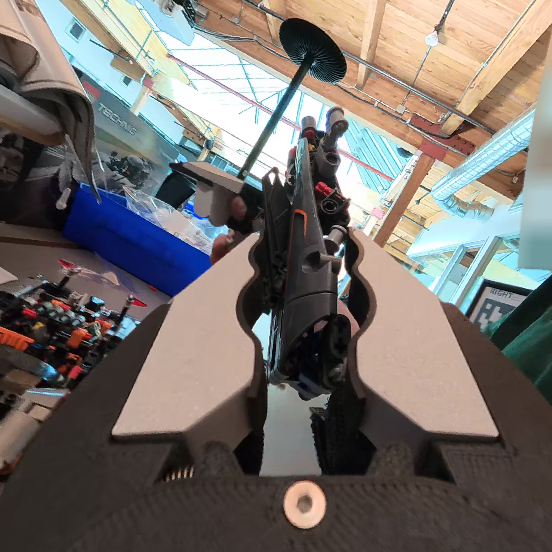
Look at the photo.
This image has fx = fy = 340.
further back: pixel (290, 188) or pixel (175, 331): pixel (290, 188)
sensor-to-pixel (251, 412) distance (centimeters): 7.4
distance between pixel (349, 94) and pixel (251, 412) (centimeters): 503.9
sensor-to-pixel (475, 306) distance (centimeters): 122.9
